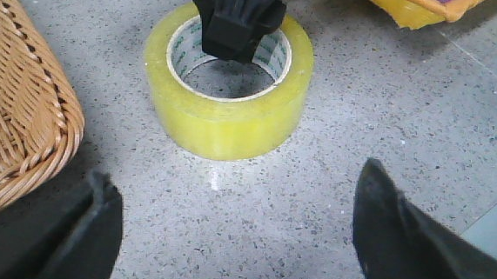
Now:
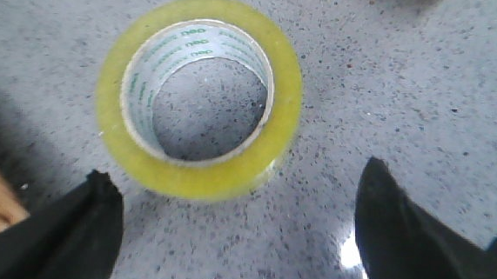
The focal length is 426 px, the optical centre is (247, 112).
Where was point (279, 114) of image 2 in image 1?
[292, 80]
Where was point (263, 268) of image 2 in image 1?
[247, 219]
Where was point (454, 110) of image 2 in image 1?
[431, 134]
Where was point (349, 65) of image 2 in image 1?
[349, 86]
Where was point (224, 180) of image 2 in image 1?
[238, 114]
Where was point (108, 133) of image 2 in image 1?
[152, 65]
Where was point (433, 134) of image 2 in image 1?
[412, 147]
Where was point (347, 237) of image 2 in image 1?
[327, 210]
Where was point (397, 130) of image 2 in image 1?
[382, 139]
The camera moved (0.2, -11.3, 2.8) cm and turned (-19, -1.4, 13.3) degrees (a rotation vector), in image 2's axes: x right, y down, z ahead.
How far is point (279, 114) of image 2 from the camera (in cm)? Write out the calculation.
Match in image 1: (292, 80)
Lens distortion: small
Corrected for the turn = (292, 80) rotated by (19, 1.4, -13.3) degrees = (280, -83)
Shift in y = -83 - 114 = -197 px
Pixels from centre = -83 - 112 = -195 px
Depth = (focal length * move down - pixels from centre * move ahead) / shift = (426 * (-11.3) - (-195) * 2.8) / (-197) = (-4813.8 - (-546)) / (-197) = -4267.8 / (-197) = 21.7 cm
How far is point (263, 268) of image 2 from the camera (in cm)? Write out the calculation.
Match in image 1: (247, 219)
Lens distortion: small
Corrected for the turn = (247, 219) rotated by (19, 1.4, -13.3) degrees = (265, 73)
Shift in y = 73 - 268 = -195 px
Pixels from centre = 73 - 112 = -39 px
Depth = (focal length * move down - pixels from centre * move ahead) / shift = (426 * (-11.3) - (-39) * 2.8) / (-195) = (-4813.8 - (-109.2)) / (-195) = -4704.6 / (-195) = 24.1 cm
